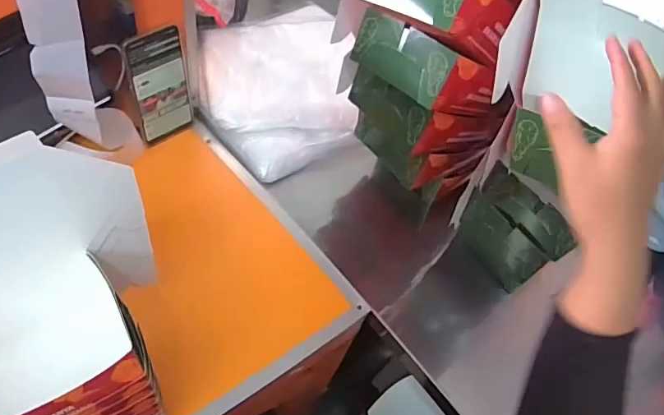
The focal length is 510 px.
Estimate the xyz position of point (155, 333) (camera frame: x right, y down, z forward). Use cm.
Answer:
(-18.7, 13.6, 50.5)

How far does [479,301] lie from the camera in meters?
0.66

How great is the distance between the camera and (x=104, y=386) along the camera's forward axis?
0.30 metres

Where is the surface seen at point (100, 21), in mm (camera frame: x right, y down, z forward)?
(-361, -314, 725)

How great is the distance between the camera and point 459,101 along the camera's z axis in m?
0.48

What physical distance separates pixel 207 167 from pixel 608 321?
561 mm

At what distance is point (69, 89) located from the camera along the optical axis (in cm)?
50.1

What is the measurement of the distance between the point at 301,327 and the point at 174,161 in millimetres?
282

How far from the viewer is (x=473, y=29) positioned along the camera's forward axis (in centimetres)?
40.3

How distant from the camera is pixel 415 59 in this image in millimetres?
458

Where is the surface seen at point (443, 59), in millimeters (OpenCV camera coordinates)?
(105, -133, 440)

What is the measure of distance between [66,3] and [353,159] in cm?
45.8

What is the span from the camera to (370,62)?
1.666 feet

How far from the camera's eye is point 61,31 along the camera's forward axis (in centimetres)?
44.9

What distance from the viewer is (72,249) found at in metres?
0.36
